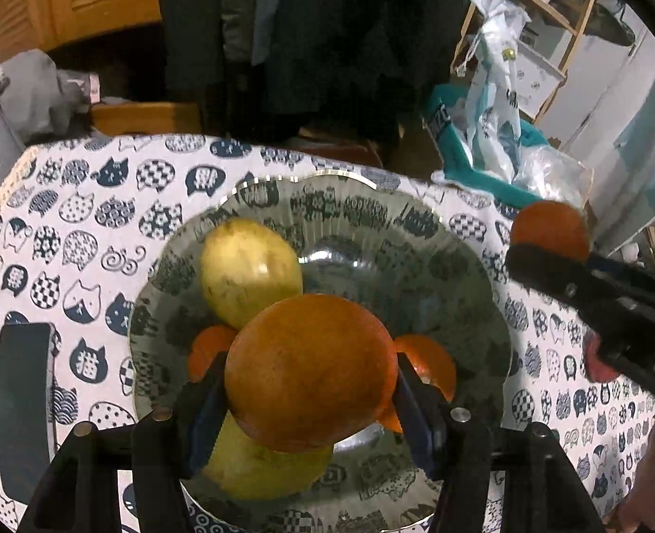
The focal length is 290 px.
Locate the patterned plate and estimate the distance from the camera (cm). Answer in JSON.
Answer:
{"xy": [406, 225], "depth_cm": 25.5}

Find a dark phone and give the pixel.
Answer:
(24, 411)

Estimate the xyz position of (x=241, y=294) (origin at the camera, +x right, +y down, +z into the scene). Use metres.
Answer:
(-0.048, 0.015, 0.157)

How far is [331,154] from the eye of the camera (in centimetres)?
64.7

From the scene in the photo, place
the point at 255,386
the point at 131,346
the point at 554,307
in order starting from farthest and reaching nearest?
the point at 554,307, the point at 131,346, the point at 255,386

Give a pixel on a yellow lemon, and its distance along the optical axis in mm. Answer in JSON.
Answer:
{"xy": [250, 268], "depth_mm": 158}

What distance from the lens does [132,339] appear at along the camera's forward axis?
13.8 centimetres

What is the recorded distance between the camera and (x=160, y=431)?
0.189 feet

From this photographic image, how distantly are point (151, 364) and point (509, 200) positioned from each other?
0.510 metres

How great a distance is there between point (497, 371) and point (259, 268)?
172mm

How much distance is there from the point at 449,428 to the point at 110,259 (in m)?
0.257

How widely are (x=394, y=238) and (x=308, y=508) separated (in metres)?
0.225

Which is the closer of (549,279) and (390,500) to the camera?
(549,279)

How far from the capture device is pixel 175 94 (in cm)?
50.1

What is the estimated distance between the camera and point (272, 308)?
0.094m

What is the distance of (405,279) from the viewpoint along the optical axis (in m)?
0.237

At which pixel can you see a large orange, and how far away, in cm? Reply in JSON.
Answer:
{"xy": [308, 371], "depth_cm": 7.7}

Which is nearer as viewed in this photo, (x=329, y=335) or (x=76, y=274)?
(x=329, y=335)

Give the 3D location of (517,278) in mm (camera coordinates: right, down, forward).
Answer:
(86, 4, 111)

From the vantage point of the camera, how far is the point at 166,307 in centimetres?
17.0

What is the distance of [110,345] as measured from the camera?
0.557 ft
